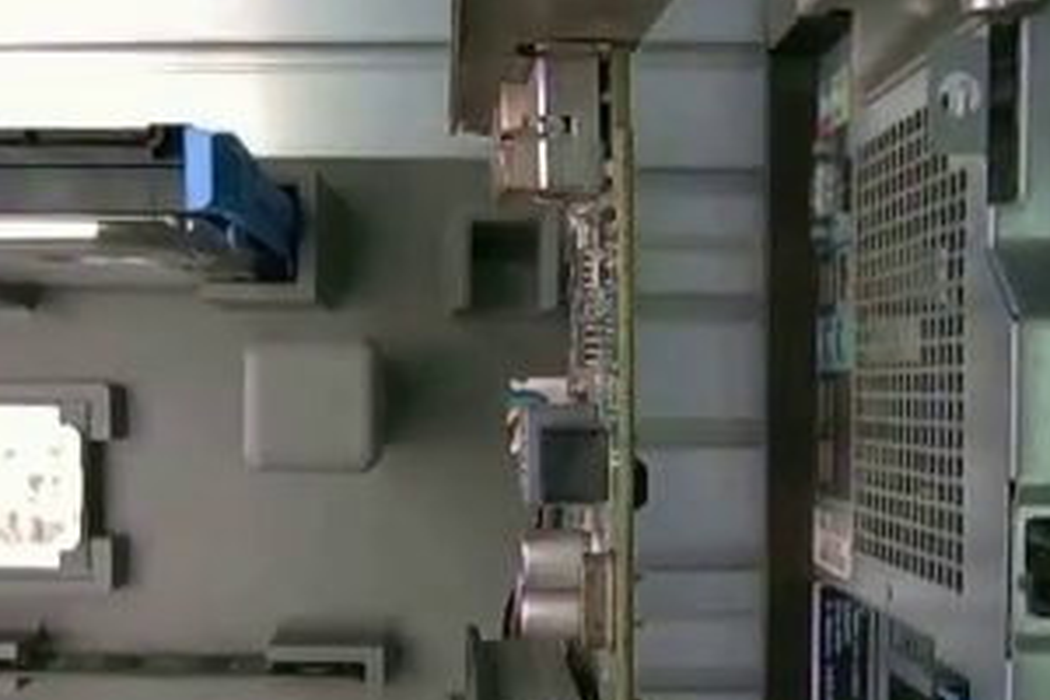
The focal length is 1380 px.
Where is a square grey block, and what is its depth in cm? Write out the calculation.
Location: (313, 390)
Edges: (246, 406), (376, 406)
Size in pixels = 376 - 246 = 130 px
Physical size: about 2.8 cm
Depth = focal length * physical size / size in pixels = 1380 * 2.8 / 130 = 29.7 cm
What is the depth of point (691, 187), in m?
0.437
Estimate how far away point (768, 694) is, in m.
0.432
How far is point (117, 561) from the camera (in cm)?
43.8
